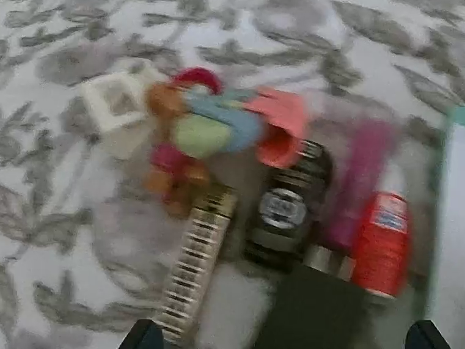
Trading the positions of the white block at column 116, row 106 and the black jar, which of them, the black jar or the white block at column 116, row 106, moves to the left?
The black jar.
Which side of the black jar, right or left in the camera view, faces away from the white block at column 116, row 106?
Right.
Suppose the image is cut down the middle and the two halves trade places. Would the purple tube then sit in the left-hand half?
Yes.
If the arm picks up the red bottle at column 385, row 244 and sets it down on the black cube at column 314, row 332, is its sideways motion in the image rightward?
No.
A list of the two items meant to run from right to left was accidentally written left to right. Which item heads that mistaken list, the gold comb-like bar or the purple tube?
The gold comb-like bar.
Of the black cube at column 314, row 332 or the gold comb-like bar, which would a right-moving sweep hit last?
The black cube.
